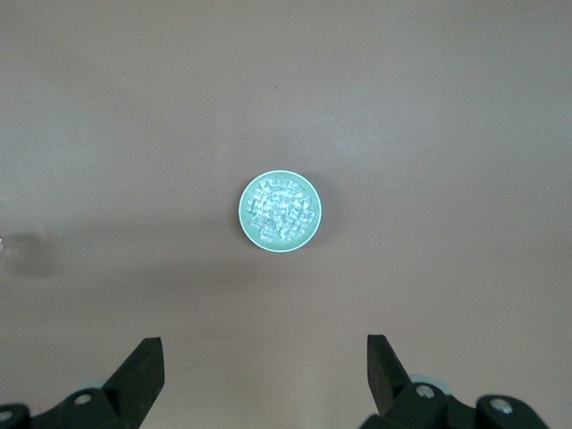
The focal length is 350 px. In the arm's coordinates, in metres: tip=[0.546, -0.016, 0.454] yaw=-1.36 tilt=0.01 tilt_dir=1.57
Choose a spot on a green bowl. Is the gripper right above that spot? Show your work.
Green bowl: at (279, 245)
Where the gripper would land: (281, 221)
Offset right in the picture ≈ -0.003 m
Offset up in the picture ≈ -0.039 m
Picture right, in the arm's axes = (cos(yaw), sin(yaw)) = (cos(-1.36), sin(-1.36)) = (0.209, -0.978)
Picture up, in the arm's axes = (-sin(yaw), cos(yaw)) = (0.978, 0.209)
Move = offset right * picture right + offset up * picture up = -0.003 * (0.209, -0.978) + (-0.039) * (0.978, 0.209) = (-0.039, -0.005) m
New position = tip + move = (0.546, -0.016) + (-0.039, -0.005) = (0.507, -0.021) m
Length of the move = sqrt((-0.039)^2 + (-0.005)^2) = 0.039 m
Lined up (within 0.02 m)? 0.039 >= 0.02, so no
